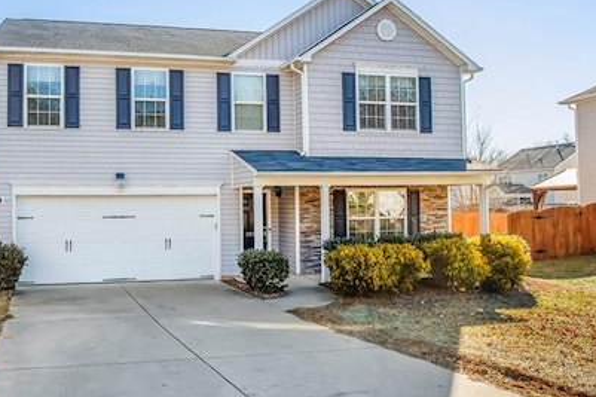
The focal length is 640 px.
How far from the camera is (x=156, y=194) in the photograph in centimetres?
1515

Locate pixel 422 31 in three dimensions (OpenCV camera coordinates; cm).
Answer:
(319, -429, 1648)

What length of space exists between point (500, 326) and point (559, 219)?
35.7 ft

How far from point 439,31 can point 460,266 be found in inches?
255

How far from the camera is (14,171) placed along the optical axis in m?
14.0

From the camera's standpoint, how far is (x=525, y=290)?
14.0 meters

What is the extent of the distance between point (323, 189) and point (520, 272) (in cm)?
444

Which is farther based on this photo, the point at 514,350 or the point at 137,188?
the point at 137,188

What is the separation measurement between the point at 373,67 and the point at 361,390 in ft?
35.9

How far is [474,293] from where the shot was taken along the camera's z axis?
13.5m

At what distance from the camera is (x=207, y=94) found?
1544 cm

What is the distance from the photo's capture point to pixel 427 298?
12.8 meters

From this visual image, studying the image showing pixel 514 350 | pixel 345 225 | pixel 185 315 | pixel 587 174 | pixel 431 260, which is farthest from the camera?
pixel 587 174

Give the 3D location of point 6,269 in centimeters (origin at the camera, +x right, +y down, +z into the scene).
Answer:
(-600, 147, 1284)

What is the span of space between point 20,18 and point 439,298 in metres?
13.1

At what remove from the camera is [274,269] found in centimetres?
1306

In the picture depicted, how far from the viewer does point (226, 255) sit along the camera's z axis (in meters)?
15.9

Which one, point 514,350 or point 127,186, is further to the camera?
point 127,186

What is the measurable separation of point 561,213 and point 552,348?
12313 millimetres

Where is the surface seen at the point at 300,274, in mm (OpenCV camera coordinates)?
(52, 1830, 15771)

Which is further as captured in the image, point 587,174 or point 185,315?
point 587,174

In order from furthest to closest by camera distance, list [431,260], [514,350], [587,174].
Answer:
1. [587,174]
2. [431,260]
3. [514,350]

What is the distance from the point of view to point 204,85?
50.6 feet
